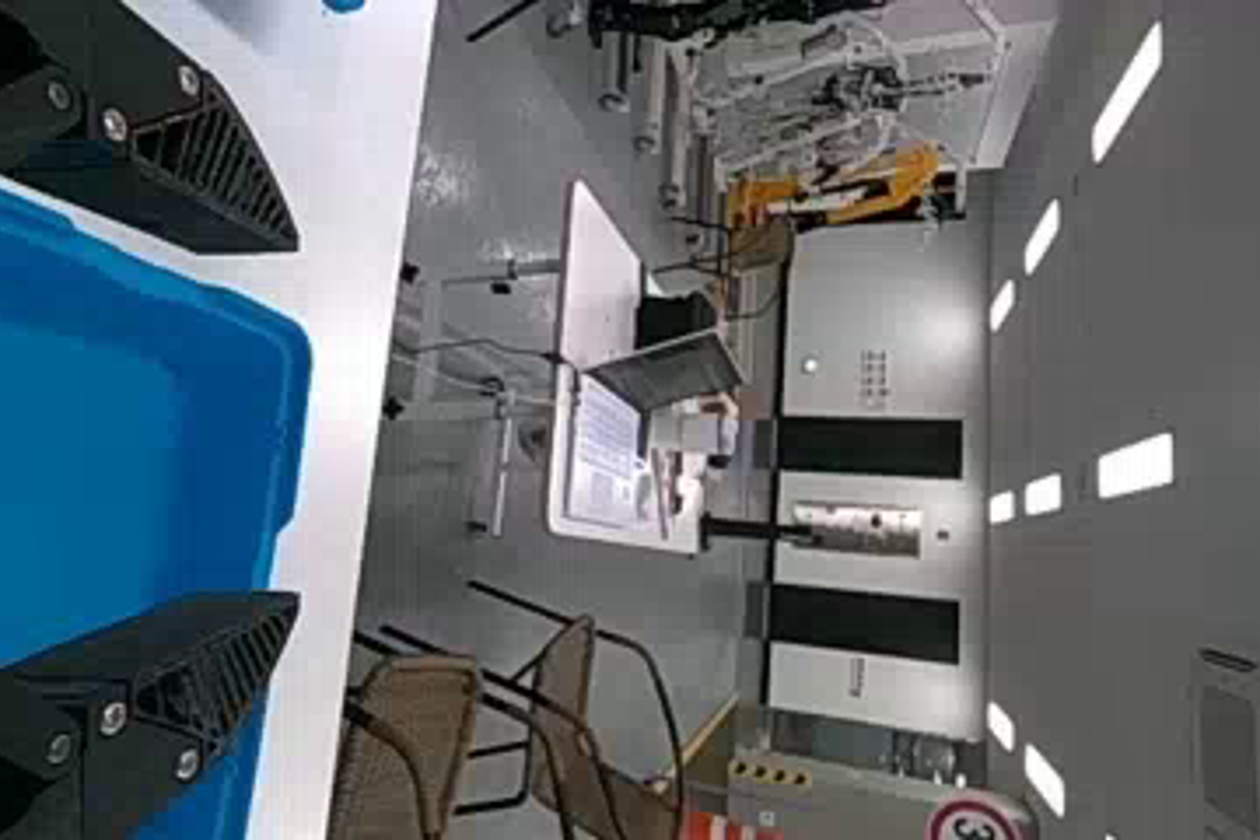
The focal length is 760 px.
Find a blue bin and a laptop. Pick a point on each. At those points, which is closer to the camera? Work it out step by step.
Blue bin: at (117, 376), depth ≈ 43.1 cm
Laptop: at (684, 369), depth ≈ 135.2 cm
Compare the depths: 43.1 < 135.2
Closer to the camera: blue bin
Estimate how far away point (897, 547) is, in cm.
779.2
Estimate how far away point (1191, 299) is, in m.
3.932
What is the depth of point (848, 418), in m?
7.961
